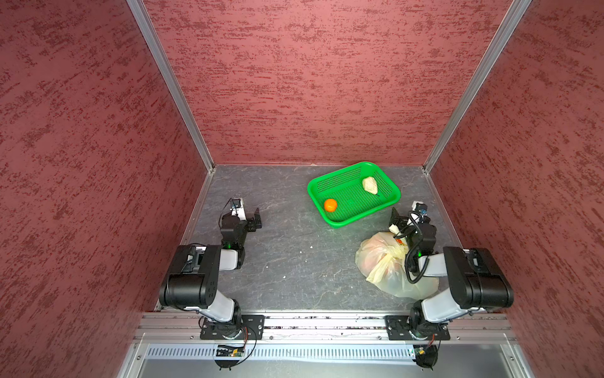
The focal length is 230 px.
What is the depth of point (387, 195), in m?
1.078
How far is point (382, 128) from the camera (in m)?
1.091
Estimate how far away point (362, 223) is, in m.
1.020
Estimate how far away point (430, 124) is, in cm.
108.1
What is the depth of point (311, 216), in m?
1.035
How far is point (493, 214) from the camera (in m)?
0.838
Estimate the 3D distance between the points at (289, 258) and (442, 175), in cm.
86.9
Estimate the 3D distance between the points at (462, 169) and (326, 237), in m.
0.679
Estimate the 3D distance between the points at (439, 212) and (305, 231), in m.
0.640
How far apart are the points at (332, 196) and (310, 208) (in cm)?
12.5
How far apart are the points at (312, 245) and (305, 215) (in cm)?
14.6
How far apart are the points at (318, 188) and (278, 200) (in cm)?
20.3
